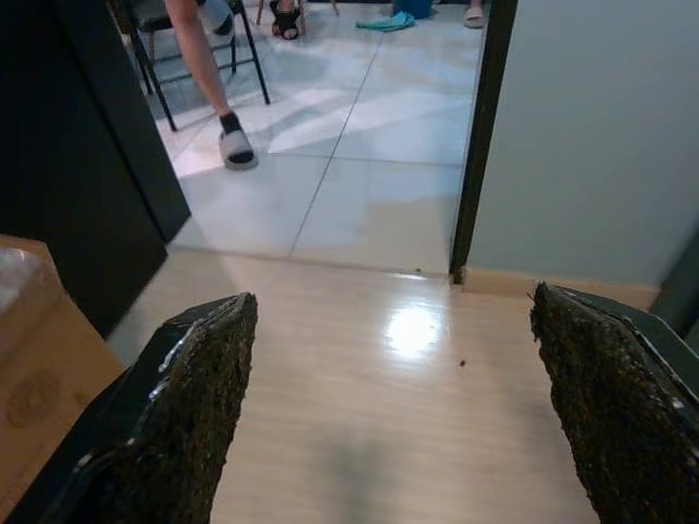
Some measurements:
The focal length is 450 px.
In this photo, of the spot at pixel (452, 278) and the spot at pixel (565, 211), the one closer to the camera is the spot at pixel (565, 211).
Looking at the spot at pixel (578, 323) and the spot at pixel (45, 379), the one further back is the spot at pixel (45, 379).
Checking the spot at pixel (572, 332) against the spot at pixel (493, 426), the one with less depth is the spot at pixel (572, 332).
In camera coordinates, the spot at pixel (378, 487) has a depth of 775 mm.
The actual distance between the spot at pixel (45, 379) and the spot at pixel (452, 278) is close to 849 mm.
